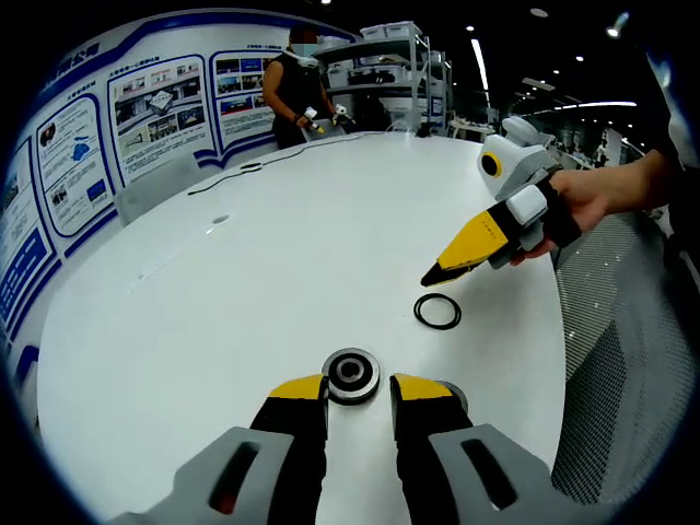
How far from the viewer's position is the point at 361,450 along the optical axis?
4.81 inches

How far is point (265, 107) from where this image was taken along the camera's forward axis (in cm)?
190.6

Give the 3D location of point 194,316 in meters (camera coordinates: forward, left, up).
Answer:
(0.222, 0.191, -0.057)

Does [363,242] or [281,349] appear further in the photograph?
[363,242]

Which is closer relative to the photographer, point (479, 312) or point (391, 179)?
point (479, 312)

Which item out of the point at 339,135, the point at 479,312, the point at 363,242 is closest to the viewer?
the point at 479,312

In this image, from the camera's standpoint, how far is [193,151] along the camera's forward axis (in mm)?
1490

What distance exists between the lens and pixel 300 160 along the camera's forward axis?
812mm

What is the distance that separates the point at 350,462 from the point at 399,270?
0.205 meters

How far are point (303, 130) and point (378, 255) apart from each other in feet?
4.566

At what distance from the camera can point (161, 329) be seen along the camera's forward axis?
0.666ft

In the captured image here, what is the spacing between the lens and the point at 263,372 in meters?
0.173

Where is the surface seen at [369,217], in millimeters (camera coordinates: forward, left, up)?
(379, -22, 86)

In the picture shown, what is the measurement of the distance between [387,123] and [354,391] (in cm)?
270.8

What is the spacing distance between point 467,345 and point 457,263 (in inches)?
3.59

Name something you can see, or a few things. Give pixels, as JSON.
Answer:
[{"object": "rubber ring", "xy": [438, 312]}]

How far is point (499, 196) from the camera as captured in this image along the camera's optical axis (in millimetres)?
204

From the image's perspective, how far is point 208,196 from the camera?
0.596 m
